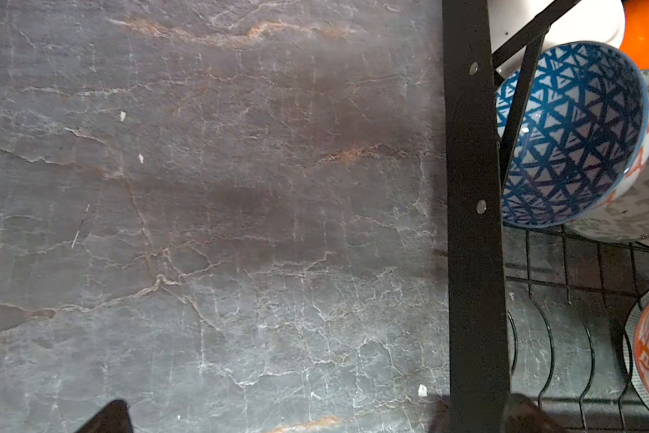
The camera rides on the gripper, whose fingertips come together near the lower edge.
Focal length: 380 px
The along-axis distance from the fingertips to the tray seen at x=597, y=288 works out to 0.170 m.
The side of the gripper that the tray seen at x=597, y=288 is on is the right.
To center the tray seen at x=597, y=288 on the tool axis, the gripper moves 0.222 m to the right and 0.099 m down.
